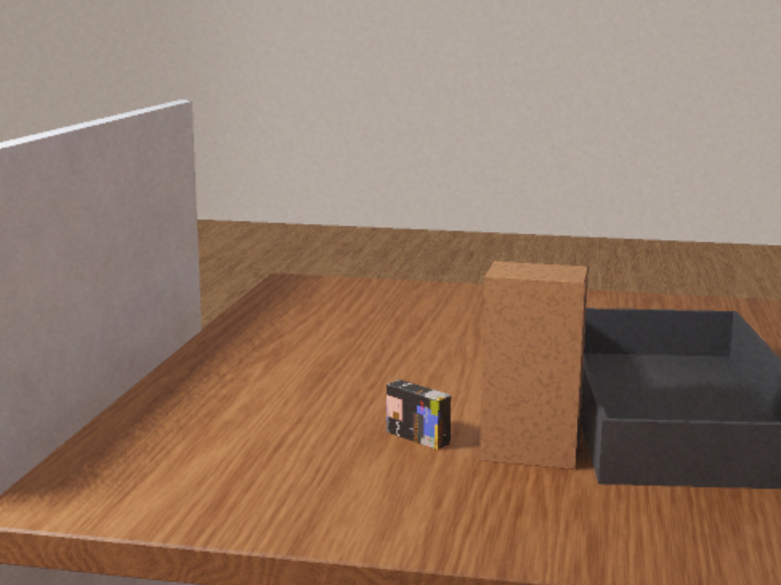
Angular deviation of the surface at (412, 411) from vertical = 0 degrees
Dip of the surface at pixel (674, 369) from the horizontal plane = 0 degrees
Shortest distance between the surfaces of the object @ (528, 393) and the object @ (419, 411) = 0.030 meters
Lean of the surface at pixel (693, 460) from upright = 0 degrees
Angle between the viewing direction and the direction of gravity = 75 degrees
